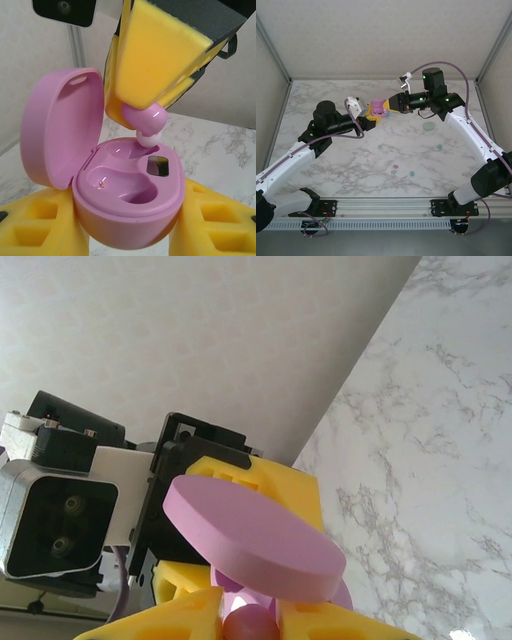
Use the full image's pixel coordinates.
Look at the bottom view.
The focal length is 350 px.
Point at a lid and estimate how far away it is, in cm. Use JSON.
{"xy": [253, 537], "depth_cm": 8.1}
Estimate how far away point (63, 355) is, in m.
0.583
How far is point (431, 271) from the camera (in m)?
0.560
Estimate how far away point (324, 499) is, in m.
0.627
